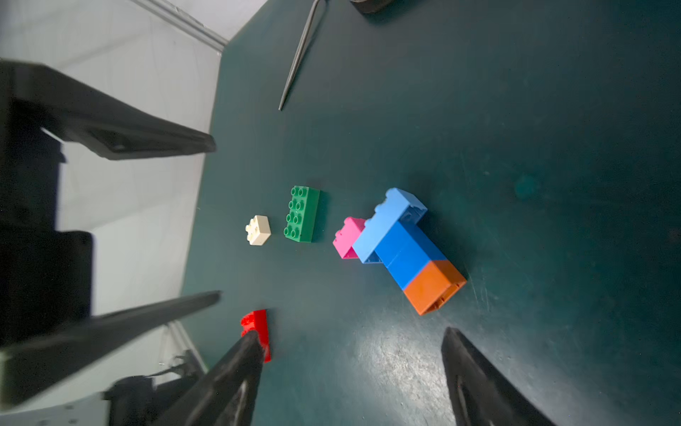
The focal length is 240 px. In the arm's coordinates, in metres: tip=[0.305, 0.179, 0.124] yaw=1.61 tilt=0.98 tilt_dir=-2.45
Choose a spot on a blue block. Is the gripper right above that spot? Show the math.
Blue block: at (405, 250)
Spot straight below the gripper: (453, 314)
Error right in the picture ≈ -0.017 m
Error up in the picture ≈ 0.042 m
Picture right, in the arm's axes = (cos(yaw), sin(yaw)) = (cos(1.61), sin(1.61)) = (-0.039, 0.999)
Picture up, in the arm's axes = (-sin(yaw), cos(yaw)) = (-0.999, -0.039)
Move = error right × picture right + error up × picture up = -0.017 × (-0.039, 0.999) + 0.042 × (-0.999, -0.039) = (-0.041, -0.019) m
New position = tip + move = (0.305, 0.179) + (-0.041, -0.019) = (0.264, 0.160) m
Distance to move = √((-0.041)² + (-0.019)²) = 0.045 m
Lined up (within 0.02 m)? 0.045 ≥ 0.02, so no
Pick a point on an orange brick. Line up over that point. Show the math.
Orange brick: at (438, 281)
Spot straight below the gripper: (453, 314)
Error right in the picture ≈ 0.005 m, after correcting for the viewing angle (in raw pixels, the point is left of the landing spot)
Error up in the picture ≈ 0.022 m
Picture right, in the arm's axes = (cos(yaw), sin(yaw)) = (cos(1.61), sin(1.61)) = (-0.039, 0.999)
Picture up, in the arm's axes = (-sin(yaw), cos(yaw)) = (-0.999, -0.039)
Move = error right × picture right + error up × picture up = 0.005 × (-0.039, 0.999) + 0.022 × (-0.999, -0.039) = (-0.022, 0.004) m
New position = tip + move = (0.305, 0.179) + (-0.022, 0.004) = (0.283, 0.183) m
Distance to move = √((-0.022)² + 0.004²) = 0.022 m
Lined up before the move (within 0.02 m)? 0.022 ≥ 0.02, so no
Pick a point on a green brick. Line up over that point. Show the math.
Green brick: at (303, 203)
Spot straight below the gripper: (453, 314)
Error right in the picture ≈ -0.159 m
Error up in the picture ≈ 0.106 m
Picture right, in the arm's axes = (cos(yaw), sin(yaw)) = (cos(1.61), sin(1.61)) = (-0.039, 0.999)
Picture up, in the arm's axes = (-sin(yaw), cos(yaw)) = (-0.999, -0.039)
Move = error right × picture right + error up × picture up = -0.159 × (-0.039, 0.999) + 0.106 × (-0.999, -0.039) = (-0.100, -0.163) m
New position = tip + move = (0.305, 0.179) + (-0.100, -0.163) = (0.205, 0.016) m
Distance to move = √((-0.100)² + (-0.163)²) = 0.191 m
Lined up before the move (within 0.02 m)? 0.191 ≥ 0.02, so no
